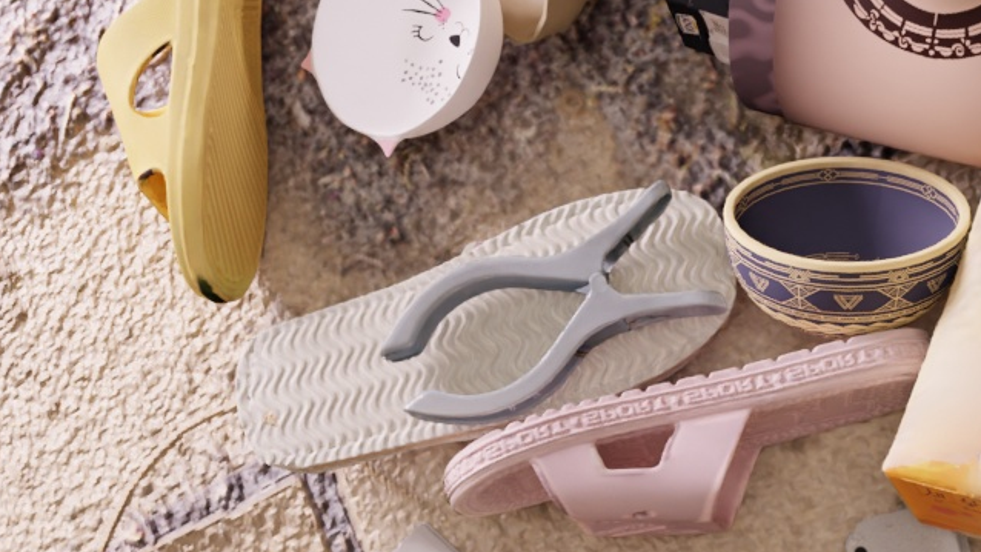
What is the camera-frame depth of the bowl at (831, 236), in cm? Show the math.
Edge pixels: (722, 220), (971, 220)
True span parallel to the image plane ~ 11.9 cm
Span in pixels = 971 - 722 = 249 px
Focal length ~ 1410 px
Depth = focal length * true span / span in pixels = 1410 * 11.9 / 249 = 67.4 cm
